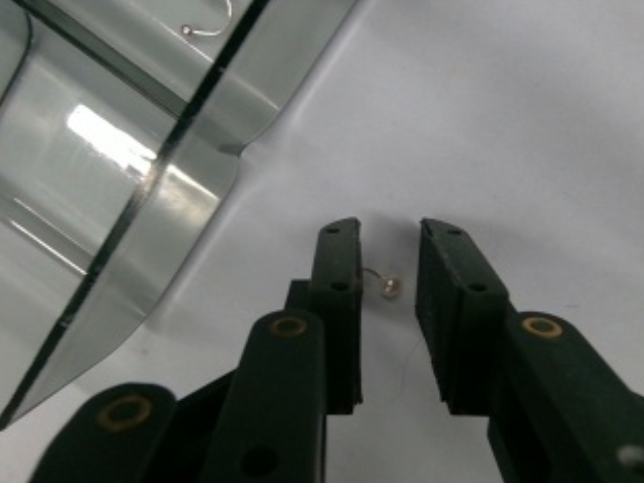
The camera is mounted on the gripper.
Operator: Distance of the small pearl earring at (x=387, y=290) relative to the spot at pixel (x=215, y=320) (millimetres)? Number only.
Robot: 46
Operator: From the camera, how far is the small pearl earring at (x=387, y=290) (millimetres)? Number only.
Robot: 112
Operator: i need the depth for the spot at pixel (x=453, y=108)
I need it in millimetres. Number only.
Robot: 103
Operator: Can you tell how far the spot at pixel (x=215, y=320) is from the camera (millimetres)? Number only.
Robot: 120
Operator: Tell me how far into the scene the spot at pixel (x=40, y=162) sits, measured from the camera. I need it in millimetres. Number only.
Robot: 119
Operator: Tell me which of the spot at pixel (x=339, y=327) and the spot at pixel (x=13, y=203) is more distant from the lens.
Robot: spot at pixel (x=13, y=203)
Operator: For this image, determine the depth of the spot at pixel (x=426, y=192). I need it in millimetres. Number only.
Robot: 107
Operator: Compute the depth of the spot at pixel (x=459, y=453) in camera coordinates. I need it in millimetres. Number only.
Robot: 117
